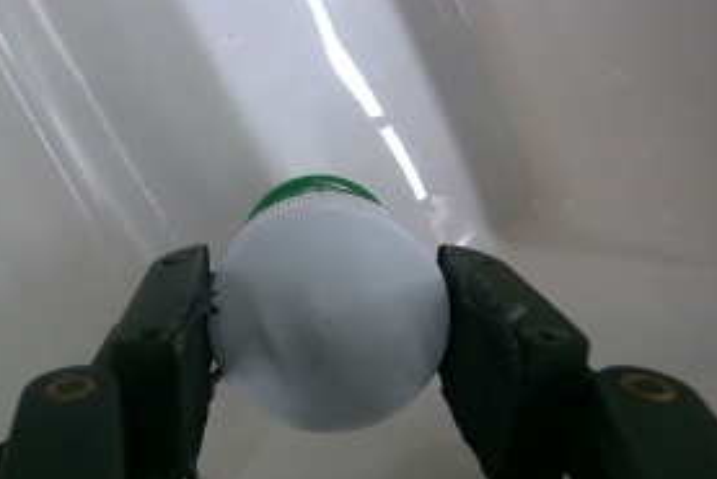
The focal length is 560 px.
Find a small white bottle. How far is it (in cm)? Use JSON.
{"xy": [327, 327], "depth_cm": 9.1}
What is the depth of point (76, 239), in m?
0.20
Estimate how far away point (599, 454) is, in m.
0.07
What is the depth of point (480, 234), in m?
0.20
